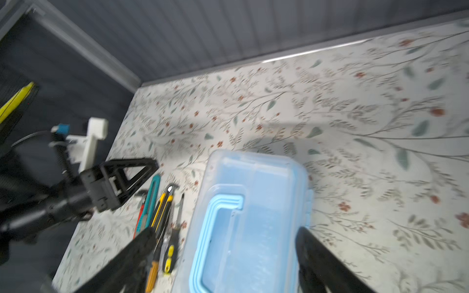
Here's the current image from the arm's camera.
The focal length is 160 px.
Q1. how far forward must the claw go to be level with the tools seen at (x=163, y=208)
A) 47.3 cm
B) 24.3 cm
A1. B) 24.3 cm

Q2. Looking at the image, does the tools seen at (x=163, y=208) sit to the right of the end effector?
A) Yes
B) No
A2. B) No

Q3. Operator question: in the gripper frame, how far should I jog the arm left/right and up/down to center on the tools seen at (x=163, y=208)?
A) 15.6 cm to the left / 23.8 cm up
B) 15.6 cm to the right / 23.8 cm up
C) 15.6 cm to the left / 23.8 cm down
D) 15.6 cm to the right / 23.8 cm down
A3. C) 15.6 cm to the left / 23.8 cm down

